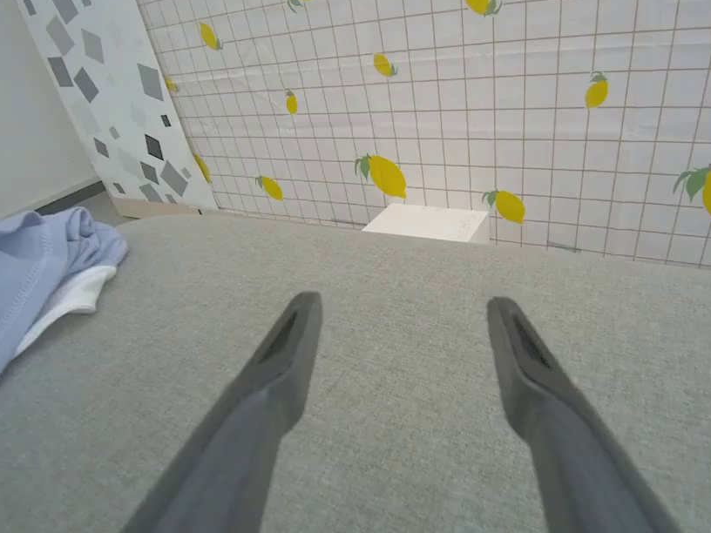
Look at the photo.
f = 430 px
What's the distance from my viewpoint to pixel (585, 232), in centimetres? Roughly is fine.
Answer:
74 cm
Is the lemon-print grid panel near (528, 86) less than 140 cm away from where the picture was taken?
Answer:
yes
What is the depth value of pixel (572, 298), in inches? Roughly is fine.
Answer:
9 in
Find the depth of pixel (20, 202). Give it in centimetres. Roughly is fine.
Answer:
172 cm
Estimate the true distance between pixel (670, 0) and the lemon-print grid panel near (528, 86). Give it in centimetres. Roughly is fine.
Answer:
21 cm
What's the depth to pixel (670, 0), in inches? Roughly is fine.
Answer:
20 in
